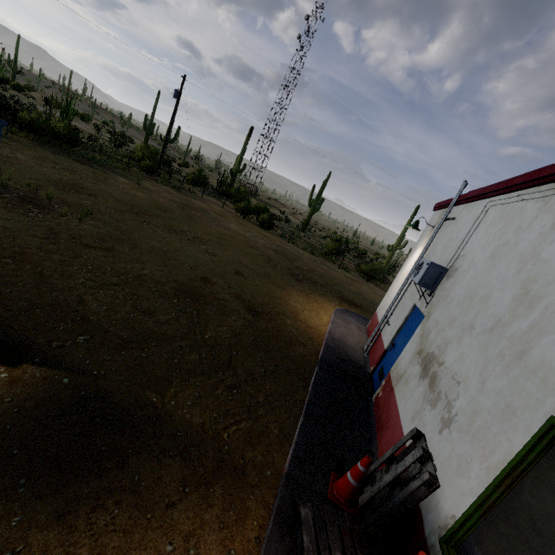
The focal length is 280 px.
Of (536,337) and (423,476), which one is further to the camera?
(423,476)

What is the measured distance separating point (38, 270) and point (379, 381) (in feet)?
24.9

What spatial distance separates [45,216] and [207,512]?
8.50 m

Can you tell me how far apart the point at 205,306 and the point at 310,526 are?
192 inches

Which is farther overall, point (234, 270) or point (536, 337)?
point (234, 270)

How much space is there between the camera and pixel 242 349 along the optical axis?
585cm

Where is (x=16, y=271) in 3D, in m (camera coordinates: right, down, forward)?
(-4.74, -0.10, 5.04)

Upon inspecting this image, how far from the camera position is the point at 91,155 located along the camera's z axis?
19.5 metres

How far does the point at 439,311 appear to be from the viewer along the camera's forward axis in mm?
5133

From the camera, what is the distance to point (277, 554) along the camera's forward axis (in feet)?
9.20

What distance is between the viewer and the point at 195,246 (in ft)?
36.3

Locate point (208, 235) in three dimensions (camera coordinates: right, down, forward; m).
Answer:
(-3.36, -2.05, 13.52)

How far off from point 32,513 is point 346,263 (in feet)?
102

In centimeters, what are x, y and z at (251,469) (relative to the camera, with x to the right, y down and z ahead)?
(-32, 244, 352)

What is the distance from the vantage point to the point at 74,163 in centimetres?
1555

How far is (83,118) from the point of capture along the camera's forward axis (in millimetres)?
58062

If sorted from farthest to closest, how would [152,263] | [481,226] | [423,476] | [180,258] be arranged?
1. [180,258]
2. [152,263]
3. [481,226]
4. [423,476]

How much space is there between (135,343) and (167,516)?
2.68 meters

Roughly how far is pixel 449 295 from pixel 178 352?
5.02 m

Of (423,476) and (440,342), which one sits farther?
(440,342)

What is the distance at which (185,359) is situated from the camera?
16.0 feet

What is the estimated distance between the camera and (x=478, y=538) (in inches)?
91.4

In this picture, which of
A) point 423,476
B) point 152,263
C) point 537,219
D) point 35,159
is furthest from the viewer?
point 35,159
